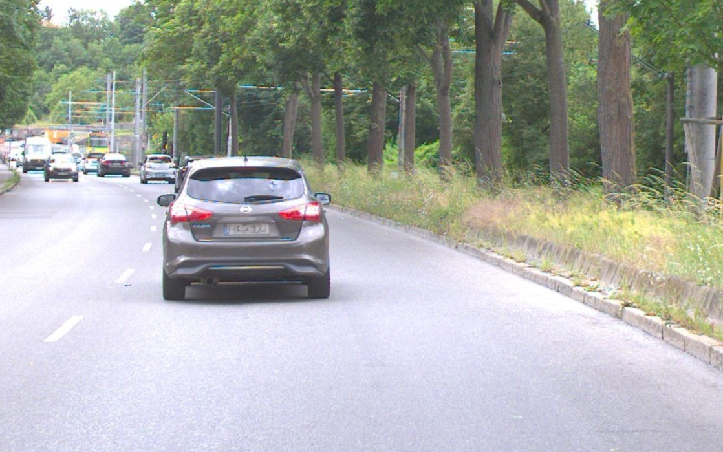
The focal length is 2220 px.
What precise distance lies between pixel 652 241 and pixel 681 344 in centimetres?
645

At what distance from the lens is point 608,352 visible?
17.1 metres

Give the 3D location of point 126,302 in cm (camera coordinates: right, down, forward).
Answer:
(-242, 78, 2289)

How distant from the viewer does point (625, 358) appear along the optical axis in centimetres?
1655

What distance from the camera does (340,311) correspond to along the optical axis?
70.7ft

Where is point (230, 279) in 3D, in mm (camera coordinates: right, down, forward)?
(-1323, 533, 22483)

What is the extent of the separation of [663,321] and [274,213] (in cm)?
486

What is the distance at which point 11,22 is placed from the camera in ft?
202

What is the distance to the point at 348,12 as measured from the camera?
51.1 m

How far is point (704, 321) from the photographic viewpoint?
1752 centimetres

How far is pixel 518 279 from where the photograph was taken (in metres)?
27.0

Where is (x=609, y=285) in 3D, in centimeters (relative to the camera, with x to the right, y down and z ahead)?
(265, 63, 2368)

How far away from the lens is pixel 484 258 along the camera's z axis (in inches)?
1261

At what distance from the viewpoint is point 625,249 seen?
82.6 ft

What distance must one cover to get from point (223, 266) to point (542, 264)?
7.14 m

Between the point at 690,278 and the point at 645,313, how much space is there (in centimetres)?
64
